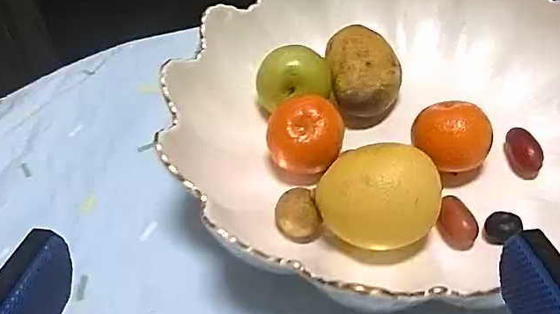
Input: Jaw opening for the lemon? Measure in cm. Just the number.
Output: 6.1
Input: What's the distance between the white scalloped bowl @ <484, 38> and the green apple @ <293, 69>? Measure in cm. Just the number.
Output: 15.2
